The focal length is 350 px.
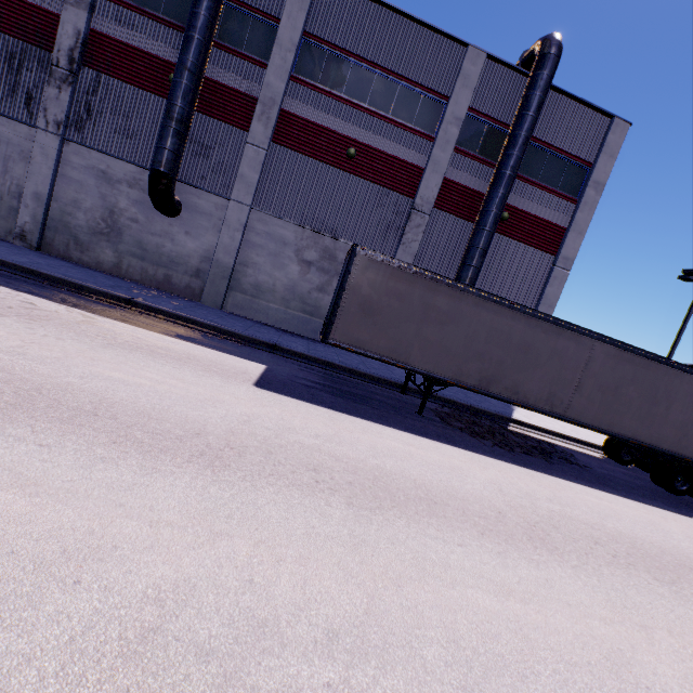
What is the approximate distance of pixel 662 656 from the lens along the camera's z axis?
369 cm

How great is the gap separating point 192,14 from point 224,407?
15398mm

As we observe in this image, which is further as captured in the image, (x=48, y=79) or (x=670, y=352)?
(x=670, y=352)

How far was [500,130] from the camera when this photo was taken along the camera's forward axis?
16641 mm

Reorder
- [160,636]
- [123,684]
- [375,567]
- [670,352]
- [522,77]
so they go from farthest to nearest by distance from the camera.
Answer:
[670,352] > [522,77] > [375,567] > [160,636] > [123,684]

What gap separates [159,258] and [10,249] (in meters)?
5.03

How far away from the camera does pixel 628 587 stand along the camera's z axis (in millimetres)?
4820

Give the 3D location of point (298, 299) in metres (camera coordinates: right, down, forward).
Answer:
(-2.33, -2.28, 16.77)

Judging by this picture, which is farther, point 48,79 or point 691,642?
point 48,79

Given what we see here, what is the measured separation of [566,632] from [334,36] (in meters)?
20.3

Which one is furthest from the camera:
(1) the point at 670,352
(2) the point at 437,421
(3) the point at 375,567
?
(1) the point at 670,352

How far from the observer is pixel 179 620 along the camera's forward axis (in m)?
2.42

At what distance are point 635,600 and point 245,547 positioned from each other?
513 centimetres

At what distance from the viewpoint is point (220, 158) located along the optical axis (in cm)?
1541

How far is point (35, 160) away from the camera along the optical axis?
14.5 meters

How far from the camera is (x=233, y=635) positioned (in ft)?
8.02

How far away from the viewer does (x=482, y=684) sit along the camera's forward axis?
2.70 metres

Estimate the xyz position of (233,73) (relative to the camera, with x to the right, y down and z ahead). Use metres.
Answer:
(-4.88, -11.78, 14.93)

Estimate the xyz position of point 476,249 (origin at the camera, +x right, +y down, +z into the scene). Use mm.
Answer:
(5819, -4322, 15453)

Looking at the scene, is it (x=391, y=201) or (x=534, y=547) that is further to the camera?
(x=391, y=201)

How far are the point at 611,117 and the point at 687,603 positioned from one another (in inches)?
817

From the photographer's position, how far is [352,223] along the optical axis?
649 inches

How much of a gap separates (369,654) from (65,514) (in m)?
2.74
